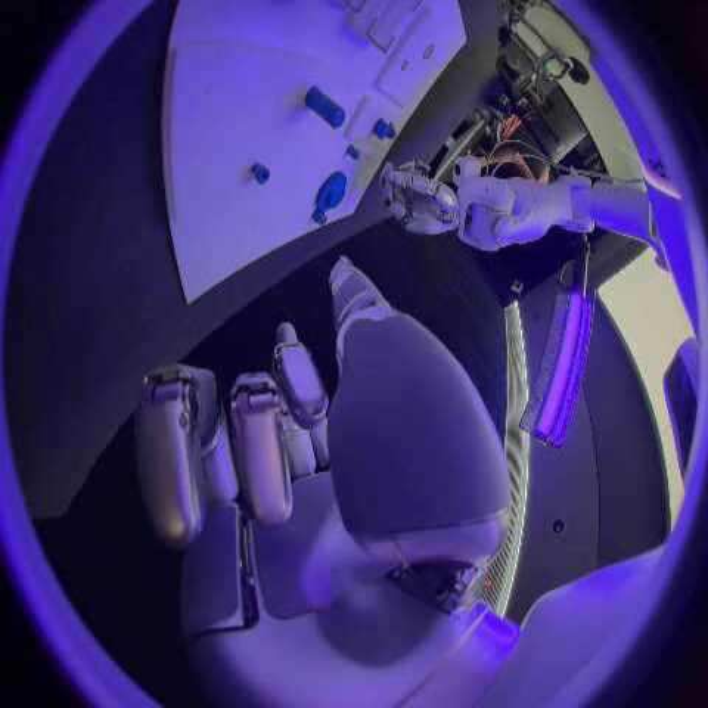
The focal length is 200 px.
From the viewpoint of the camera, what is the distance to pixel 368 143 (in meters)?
0.256

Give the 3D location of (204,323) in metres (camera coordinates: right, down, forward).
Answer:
(-0.230, -0.036, 0.264)

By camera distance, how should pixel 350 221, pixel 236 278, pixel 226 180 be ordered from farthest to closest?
pixel 350 221, pixel 236 278, pixel 226 180

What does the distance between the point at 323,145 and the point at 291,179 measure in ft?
0.178

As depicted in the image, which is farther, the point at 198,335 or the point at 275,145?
the point at 198,335

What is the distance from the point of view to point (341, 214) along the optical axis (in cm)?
41.0

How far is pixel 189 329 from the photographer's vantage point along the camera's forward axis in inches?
9.34

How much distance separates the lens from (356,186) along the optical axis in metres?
0.353

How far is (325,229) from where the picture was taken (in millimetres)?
406

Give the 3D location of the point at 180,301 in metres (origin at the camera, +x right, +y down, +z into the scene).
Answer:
(-0.207, -0.050, 0.189)

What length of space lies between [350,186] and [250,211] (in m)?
0.227

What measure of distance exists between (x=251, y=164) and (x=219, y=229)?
0.064 m

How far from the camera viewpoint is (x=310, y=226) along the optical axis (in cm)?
33.5

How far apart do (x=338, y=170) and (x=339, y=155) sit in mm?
31

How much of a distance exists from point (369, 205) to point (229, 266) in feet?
1.401

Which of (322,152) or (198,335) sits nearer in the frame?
(322,152)

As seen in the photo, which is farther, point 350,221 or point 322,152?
point 350,221

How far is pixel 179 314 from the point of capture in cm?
19.9

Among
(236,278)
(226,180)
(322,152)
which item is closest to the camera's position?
(226,180)

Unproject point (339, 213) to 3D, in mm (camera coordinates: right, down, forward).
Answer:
(-20, -245, 397)

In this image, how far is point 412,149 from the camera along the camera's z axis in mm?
391

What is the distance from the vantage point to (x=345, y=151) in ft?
0.776

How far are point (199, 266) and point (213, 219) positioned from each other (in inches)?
2.06
